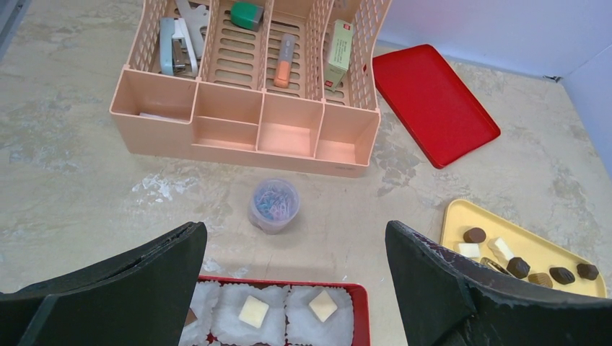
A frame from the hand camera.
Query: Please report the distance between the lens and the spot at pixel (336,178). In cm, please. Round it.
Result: Roughly 47 centimetres from the viewpoint.
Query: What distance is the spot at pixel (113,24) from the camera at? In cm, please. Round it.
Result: Close to 48 centimetres.
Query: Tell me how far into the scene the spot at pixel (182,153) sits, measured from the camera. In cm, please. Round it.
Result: That's 41 centimetres.
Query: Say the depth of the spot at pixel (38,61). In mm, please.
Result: The camera is 421 millimetres from the spot at pixel (38,61).
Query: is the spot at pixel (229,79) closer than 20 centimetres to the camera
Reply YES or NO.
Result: NO.
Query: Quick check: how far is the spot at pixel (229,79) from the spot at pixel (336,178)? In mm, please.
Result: Best guess: 231 millimetres.
